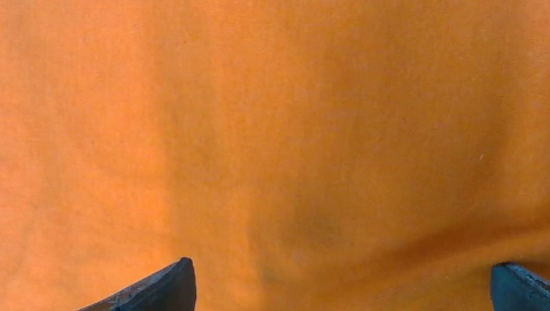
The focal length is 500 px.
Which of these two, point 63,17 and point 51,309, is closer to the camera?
point 63,17

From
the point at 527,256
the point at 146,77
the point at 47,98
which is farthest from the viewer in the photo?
the point at 47,98

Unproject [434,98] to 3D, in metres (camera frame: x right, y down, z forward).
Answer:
(0.048, -0.017, 0.144)

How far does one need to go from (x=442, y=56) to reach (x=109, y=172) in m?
0.14

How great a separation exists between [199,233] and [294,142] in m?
0.05

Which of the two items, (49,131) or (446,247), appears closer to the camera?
(446,247)

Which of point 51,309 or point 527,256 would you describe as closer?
point 527,256

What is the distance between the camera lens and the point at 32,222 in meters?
0.23

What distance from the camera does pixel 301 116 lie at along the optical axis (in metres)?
0.17

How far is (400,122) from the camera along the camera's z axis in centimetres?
15.0

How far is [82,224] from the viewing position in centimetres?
21.7

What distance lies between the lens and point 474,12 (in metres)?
0.14

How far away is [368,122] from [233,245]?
0.07 m

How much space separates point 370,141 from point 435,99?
0.02 m

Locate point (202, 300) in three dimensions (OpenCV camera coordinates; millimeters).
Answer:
(-27, 55, 192)

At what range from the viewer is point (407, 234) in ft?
0.50

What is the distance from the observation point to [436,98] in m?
0.14

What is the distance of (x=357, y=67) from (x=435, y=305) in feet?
0.26

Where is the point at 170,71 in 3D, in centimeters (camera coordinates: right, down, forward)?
(-3.6, -2.9, 18.9)

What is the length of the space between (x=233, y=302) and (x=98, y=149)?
0.08 metres

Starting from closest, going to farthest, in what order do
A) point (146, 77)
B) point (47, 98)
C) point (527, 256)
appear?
point (527, 256)
point (146, 77)
point (47, 98)

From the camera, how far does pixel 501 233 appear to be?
13.7 centimetres

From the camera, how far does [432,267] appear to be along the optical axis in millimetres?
148
